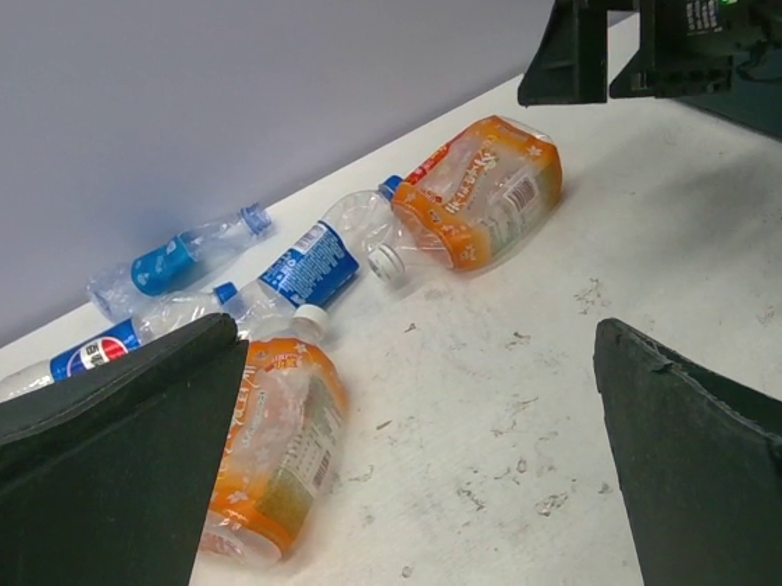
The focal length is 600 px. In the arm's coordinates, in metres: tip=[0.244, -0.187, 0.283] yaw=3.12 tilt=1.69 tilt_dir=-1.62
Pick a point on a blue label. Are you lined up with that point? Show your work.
Blue label: at (313, 269)
Going straight down, the gripper lands: below the picture
Error right in the picture ≈ -0.168 m
Error up in the picture ≈ 0.281 m
Picture right, in the arm's axes = (cos(yaw), sin(yaw)) = (cos(3.12), sin(3.12)) = (-1.000, 0.022)
Picture up, in the arm's axes = (-sin(yaw), cos(yaw)) = (-0.022, -1.000)
Move = error right × picture right + error up × picture up = -0.168 × (-1.000, 0.022) + 0.281 × (-0.022, -1.000) = (0.162, -0.285) m
Goal = tip + move = (0.244, -0.187) + (0.162, -0.285) = (0.406, -0.472) m
Distance to move = √(0.162² + (-0.285)²) = 0.328 m
Lined up (within 0.02 m)? 0.328 ≥ 0.02, so no
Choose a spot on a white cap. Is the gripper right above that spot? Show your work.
White cap: at (309, 322)
Going straight down, the gripper lands: below the picture
Error right in the picture ≈ -0.168 m
Error up in the picture ≈ 0.229 m
Picture right, in the arm's axes = (cos(yaw), sin(yaw)) = (cos(3.12), sin(3.12)) = (-1.000, 0.022)
Picture up, in the arm's axes = (-sin(yaw), cos(yaw)) = (-0.022, -1.000)
Move = error right × picture right + error up × picture up = -0.168 × (-1.000, 0.022) + 0.229 × (-0.022, -1.000) = (0.163, -0.233) m
Goal = tip + move = (0.244, -0.187) + (0.163, -0.233) = (0.407, -0.420) m
Distance to move = √(0.163² + (-0.233)²) = 0.284 m
Lined up (within 0.02 m)? 0.284 ≥ 0.02, so no
